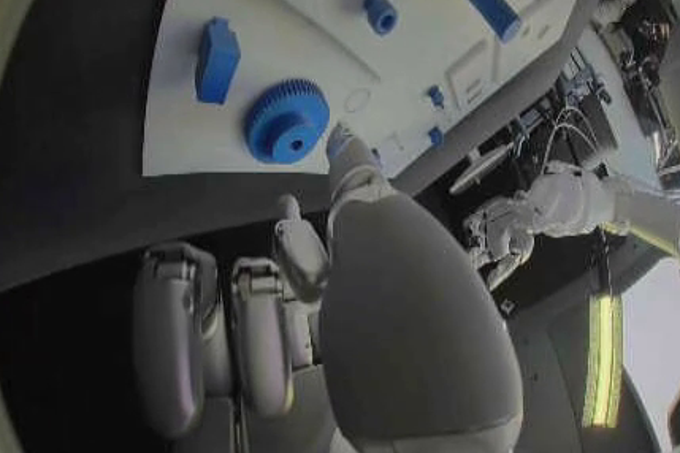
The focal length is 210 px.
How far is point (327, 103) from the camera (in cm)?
14.0
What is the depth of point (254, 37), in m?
0.080
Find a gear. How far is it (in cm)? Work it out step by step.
Location: (286, 121)
Endpoints: (286, 81), (286, 163)
Span in the image = 163 - 81 = 82 px
Actual span ≈ 4.6 cm
Depth = focal length * actual span / span in the image = 210 * 4.6 / 82 = 11.8 cm
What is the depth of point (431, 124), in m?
0.285
